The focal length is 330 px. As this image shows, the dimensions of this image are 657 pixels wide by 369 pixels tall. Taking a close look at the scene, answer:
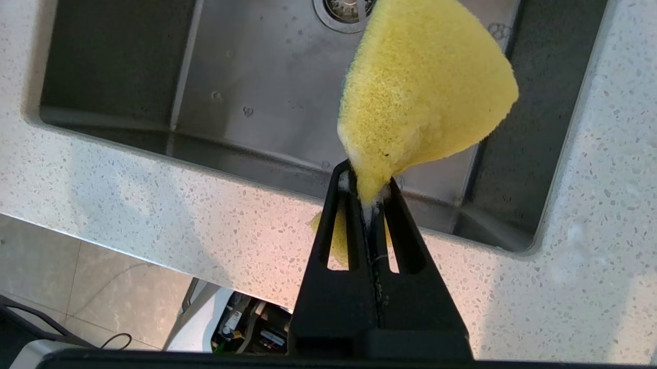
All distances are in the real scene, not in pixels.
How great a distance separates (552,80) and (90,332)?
179.6cm

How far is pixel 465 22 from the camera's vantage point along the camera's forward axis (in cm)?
9.8

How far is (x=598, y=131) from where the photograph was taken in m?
0.256

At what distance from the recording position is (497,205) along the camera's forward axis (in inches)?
14.68

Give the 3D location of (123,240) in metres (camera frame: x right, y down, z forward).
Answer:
(-0.205, 0.057, 0.326)

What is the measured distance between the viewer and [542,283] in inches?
10.56

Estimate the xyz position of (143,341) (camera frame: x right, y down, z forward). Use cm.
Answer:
(-76.4, 64.7, 133.5)

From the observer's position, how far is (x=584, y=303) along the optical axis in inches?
10.37

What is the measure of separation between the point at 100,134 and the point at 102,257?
1.299m

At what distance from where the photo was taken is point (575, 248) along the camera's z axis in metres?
0.263

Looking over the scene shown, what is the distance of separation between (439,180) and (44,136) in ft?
1.587

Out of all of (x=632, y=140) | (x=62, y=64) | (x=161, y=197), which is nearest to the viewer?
(x=632, y=140)

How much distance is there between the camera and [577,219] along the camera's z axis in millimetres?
261

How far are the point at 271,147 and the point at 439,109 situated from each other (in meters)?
0.441

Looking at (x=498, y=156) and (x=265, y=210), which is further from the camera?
(x=498, y=156)

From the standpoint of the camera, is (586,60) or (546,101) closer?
(586,60)

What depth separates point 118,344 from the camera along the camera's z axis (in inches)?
53.19

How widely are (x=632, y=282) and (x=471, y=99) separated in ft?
0.892

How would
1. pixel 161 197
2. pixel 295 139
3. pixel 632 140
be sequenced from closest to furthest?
pixel 632 140
pixel 161 197
pixel 295 139

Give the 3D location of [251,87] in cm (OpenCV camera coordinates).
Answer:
(-12.4, -15.3, 52.2)

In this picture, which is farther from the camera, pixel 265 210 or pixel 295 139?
pixel 295 139

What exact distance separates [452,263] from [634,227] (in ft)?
0.463

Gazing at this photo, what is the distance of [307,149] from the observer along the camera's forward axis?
1.681 feet
